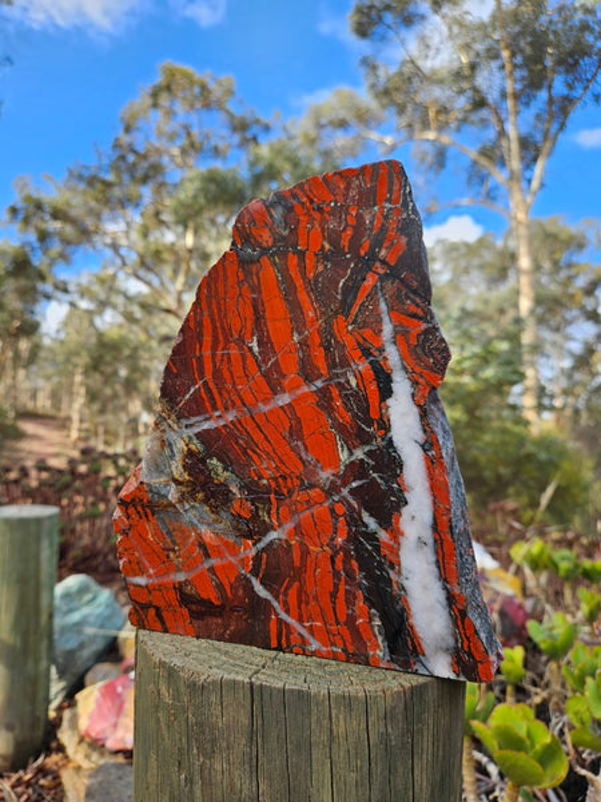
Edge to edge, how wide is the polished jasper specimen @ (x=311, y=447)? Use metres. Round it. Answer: Width-wise, the polished jasper specimen @ (x=311, y=447) comes in at 0.16 meters.
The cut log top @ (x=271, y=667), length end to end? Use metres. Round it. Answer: The length of the cut log top @ (x=271, y=667) is about 0.15 meters.
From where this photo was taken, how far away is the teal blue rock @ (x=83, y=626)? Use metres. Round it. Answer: The camera is separated from the teal blue rock @ (x=83, y=626) by 0.95 meters.
